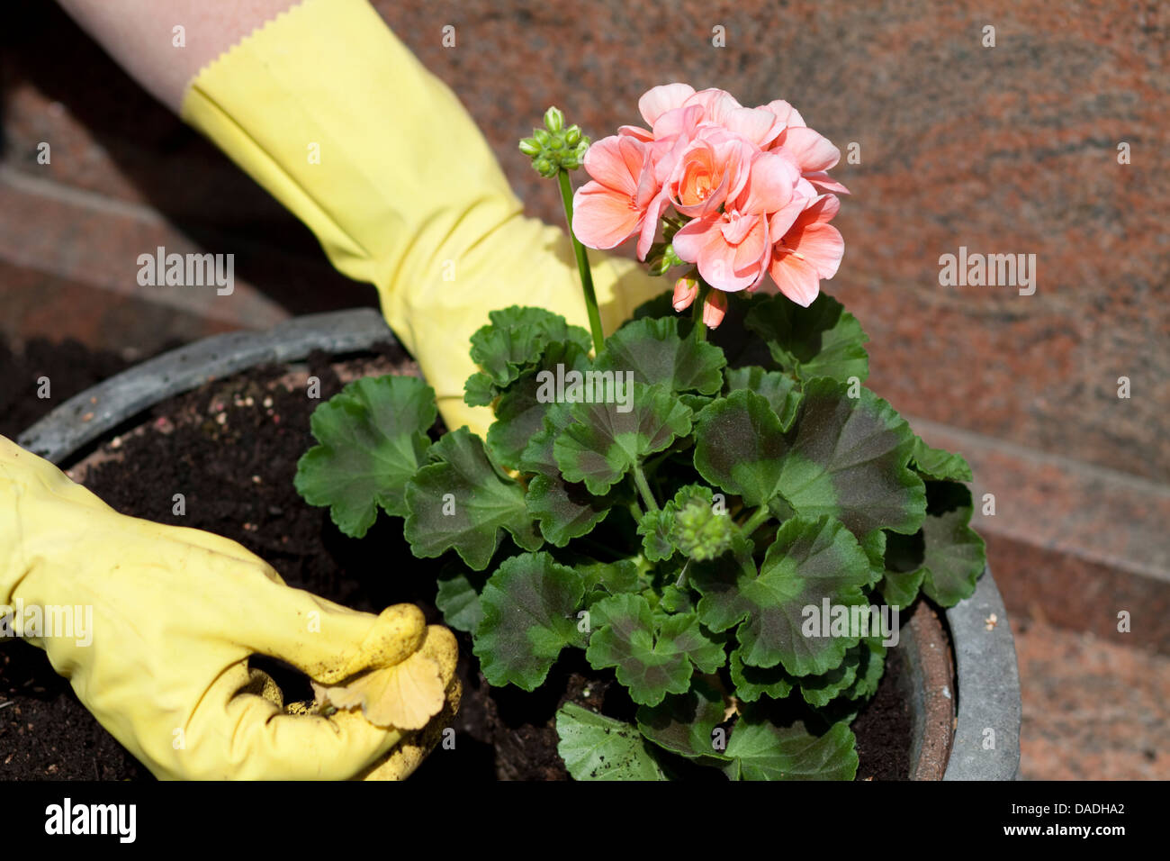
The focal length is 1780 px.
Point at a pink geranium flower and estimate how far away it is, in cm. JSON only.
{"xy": [718, 194], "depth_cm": 71.8}
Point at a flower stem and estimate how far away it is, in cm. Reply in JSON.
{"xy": [583, 265], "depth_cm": 79.4}
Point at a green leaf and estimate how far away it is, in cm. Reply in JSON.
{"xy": [788, 596], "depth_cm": 76.5}
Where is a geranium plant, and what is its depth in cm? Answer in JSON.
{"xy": [677, 463], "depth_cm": 85.3}
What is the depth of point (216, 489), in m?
0.913
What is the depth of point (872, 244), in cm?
112.1
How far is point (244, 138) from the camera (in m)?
0.897
